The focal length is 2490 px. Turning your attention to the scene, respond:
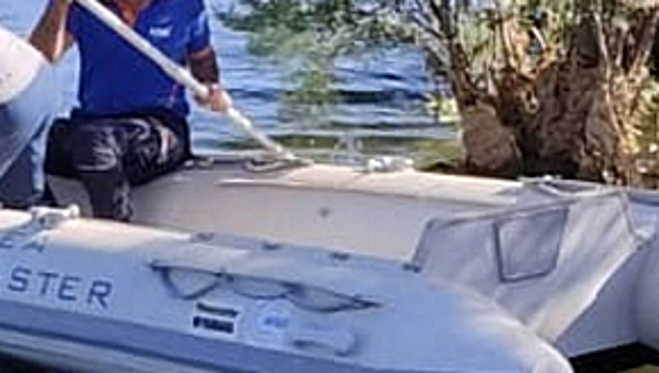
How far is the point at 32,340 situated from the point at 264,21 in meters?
2.91

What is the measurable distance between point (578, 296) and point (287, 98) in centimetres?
585

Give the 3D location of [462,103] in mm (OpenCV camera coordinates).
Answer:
(623, -390, 11725)

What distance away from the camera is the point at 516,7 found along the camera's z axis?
1106cm

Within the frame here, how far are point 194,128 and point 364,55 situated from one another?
4.34 feet

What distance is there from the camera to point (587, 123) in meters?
11.5

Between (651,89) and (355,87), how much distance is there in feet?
9.42

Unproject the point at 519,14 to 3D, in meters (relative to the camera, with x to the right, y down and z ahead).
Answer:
(0.85, -0.77, 11.21)

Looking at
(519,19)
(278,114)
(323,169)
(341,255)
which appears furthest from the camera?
(278,114)

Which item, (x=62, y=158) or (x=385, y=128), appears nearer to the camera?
(x=62, y=158)

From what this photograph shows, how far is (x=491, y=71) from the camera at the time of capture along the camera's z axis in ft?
38.4

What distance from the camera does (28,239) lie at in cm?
855

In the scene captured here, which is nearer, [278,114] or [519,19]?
[519,19]

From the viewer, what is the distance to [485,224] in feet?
26.5

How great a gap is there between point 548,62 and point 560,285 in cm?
359

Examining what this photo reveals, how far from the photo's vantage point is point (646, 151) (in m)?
12.3

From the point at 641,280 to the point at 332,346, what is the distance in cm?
132

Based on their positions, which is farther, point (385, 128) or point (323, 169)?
point (385, 128)

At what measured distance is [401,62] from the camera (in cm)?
1501

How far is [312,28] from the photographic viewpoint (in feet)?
36.4

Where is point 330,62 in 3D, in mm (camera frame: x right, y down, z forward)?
(5, -596, 11986)

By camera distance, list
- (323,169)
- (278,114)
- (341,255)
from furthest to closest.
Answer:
(278,114)
(323,169)
(341,255)

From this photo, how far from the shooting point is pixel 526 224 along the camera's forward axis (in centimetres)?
813
